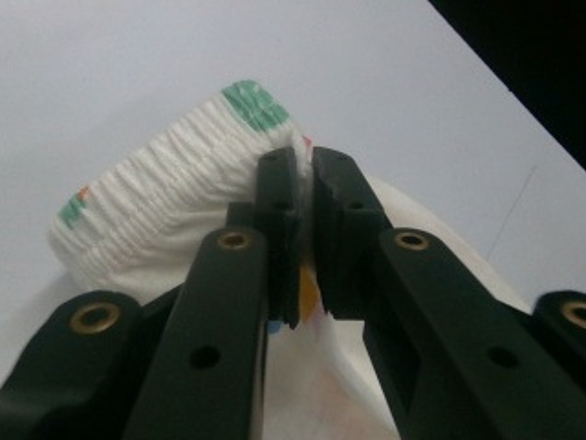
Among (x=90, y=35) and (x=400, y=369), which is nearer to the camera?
(x=400, y=369)

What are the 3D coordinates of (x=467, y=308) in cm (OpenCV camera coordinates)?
(2.7, 1.4, 6.2)

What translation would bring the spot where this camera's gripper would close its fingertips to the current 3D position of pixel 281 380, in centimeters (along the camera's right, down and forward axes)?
(-0.4, 6.3, 3.6)

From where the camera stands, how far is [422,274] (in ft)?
0.23

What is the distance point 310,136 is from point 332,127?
18mm

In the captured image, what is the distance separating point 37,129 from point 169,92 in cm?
5.7

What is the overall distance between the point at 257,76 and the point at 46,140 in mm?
107

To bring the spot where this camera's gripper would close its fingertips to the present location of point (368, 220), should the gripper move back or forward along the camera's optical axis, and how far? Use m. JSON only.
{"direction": "back", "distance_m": 0.022}

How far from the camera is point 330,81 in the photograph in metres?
0.23

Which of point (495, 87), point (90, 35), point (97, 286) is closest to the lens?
point (97, 286)

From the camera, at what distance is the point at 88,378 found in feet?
0.17

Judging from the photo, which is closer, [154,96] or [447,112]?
[154,96]

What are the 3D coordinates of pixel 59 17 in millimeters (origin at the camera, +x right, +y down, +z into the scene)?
(-99, -86, 163)

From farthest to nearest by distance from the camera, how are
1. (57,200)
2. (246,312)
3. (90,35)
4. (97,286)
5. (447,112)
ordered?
(447,112), (90,35), (57,200), (97,286), (246,312)

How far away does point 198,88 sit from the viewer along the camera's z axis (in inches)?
7.20

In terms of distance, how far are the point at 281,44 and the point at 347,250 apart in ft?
0.57

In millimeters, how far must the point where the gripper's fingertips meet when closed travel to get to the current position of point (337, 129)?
121

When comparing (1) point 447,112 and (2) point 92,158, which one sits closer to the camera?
(2) point 92,158

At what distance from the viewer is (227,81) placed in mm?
193

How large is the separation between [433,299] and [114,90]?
0.499ft

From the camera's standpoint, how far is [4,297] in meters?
0.11

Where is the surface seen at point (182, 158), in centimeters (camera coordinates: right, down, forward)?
(-3.3, -1.8, 11.5)

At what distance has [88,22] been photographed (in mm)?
169

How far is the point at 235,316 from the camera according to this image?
60mm

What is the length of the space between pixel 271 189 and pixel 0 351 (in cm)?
9.1

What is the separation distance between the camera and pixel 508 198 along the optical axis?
266 millimetres

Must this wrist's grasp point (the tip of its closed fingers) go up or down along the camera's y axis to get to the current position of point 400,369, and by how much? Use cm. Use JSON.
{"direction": "down", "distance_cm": 3.2}
